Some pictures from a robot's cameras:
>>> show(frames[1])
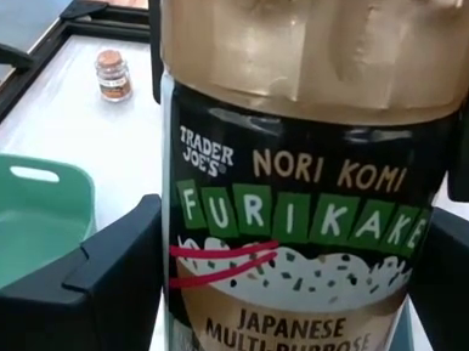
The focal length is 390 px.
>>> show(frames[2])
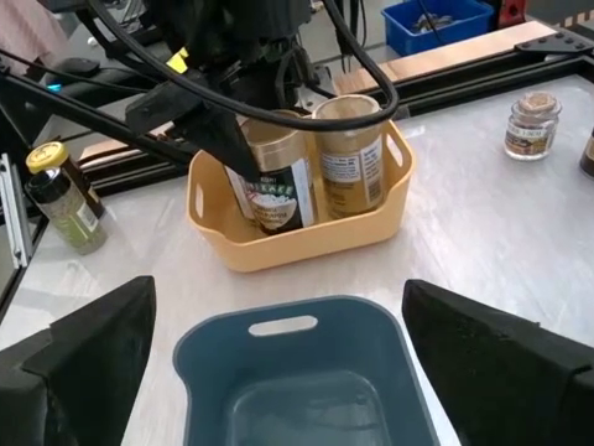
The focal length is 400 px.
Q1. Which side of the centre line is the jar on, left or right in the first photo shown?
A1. left

